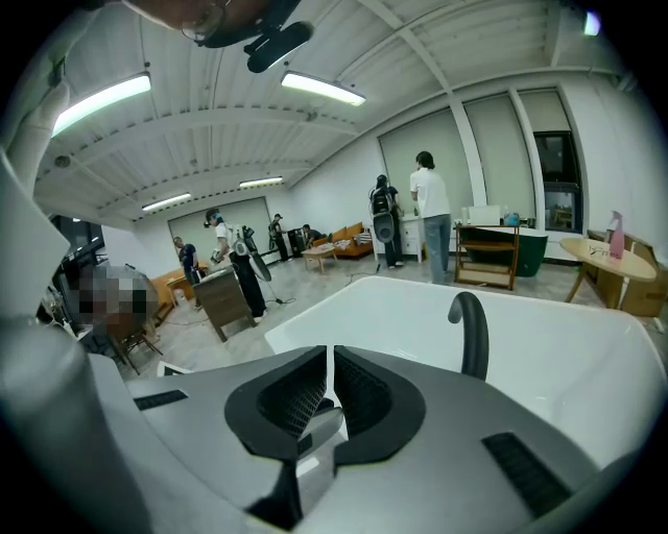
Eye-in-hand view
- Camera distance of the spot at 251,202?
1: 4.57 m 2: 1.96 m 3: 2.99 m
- 1
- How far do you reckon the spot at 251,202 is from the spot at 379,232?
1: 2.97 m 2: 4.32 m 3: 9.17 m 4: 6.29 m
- 2
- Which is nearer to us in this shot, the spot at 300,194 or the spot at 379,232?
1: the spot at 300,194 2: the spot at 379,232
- 2
